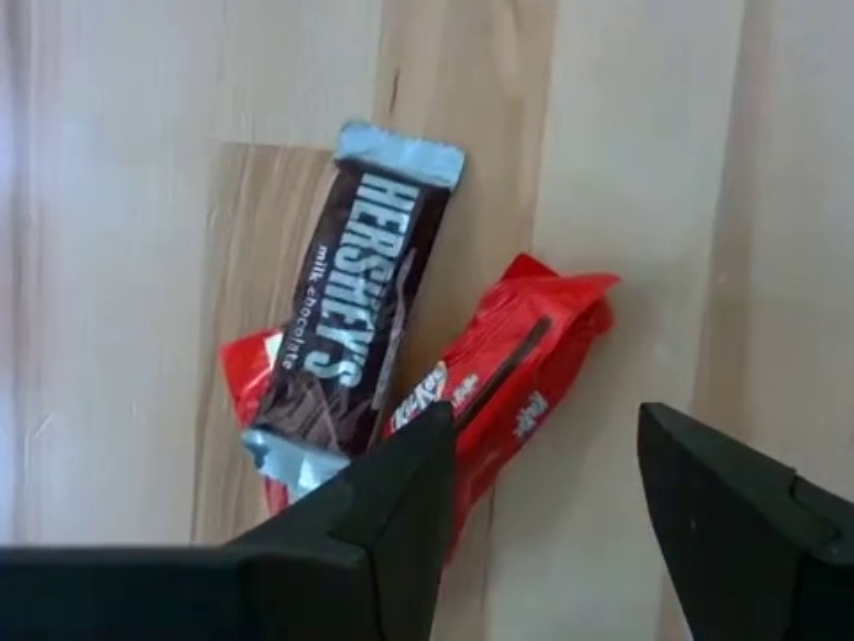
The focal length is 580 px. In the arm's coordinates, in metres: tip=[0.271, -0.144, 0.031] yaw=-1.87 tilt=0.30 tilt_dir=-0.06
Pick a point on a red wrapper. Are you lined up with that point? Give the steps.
Red wrapper: pixel (495, 396)
Spot straight below the gripper: (548, 401)
Gap right in the image ~ -0.012 m
Gap up in the image ~ 0.002 m
Image right, in the arm's axes = (cos(yaw), sin(yaw)) = (cos(-1.87), sin(-1.87)) = (-0.295, -0.956)
Image up, in the arm's axes = (-sin(yaw), cos(yaw)) = (0.956, -0.295)
Move = gap right * image right + gap up * image up = -0.012 * (-0.295, -0.956) + 0.002 * (0.956, -0.295) = (0.005, 0.011) m
New position = tip + move = (0.271, -0.144) + (0.005, 0.011) = (0.276, -0.133) m
Length of the move = sqrt(0.005**2 + 0.011**2) = 0.012 m
Lined up (within 0.02 m)? 0.012 < 0.02, so yes
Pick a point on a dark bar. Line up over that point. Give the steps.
Dark bar: pixel (353, 305)
Spot straight below the gripper: (548, 401)
Gap right in the image ~ -0.046 m
Gap up in the image ~ 0.023 m
Image right, in the arm's axes = (cos(yaw), sin(yaw)) = (cos(-1.87), sin(-1.87)) = (-0.295, -0.956)
Image up, in the arm's axes = (-sin(yaw), cos(yaw)) = (0.956, -0.295)
Move = gap right * image right + gap up * image up = -0.046 * (-0.295, -0.956) + 0.023 * (0.956, -0.295) = (0.036, 0.037) m
New position = tip + move = (0.271, -0.144) + (0.036, 0.037) = (0.307, -0.107) m
Length of the move = sqrt(0.036**2 + 0.037**2) = 0.052 m
Lined up already (within 0.02 m)? 0.052 >= 0.02, so no
